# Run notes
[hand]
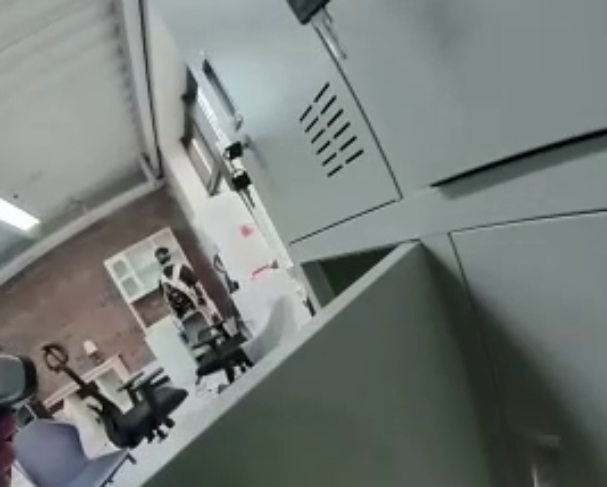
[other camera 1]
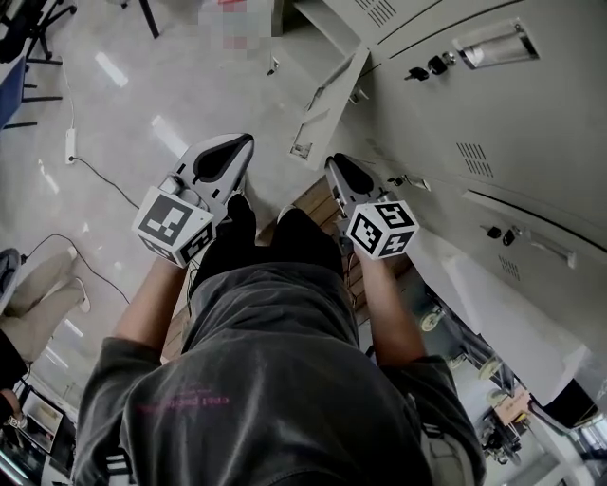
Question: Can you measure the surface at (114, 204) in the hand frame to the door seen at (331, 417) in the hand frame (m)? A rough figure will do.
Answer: approx. 5.0 m

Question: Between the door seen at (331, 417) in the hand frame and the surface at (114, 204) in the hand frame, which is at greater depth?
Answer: the surface at (114, 204) in the hand frame

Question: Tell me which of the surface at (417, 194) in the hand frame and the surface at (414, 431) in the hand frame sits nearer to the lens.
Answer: the surface at (414, 431) in the hand frame

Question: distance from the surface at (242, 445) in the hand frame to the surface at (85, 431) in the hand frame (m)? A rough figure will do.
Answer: approx. 4.4 m

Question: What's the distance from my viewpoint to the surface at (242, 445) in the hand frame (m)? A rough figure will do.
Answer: approx. 0.1 m

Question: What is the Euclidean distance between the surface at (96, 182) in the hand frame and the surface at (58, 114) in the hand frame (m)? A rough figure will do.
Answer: approx. 1.8 m

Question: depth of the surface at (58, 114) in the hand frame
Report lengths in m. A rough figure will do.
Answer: approx. 2.7 m

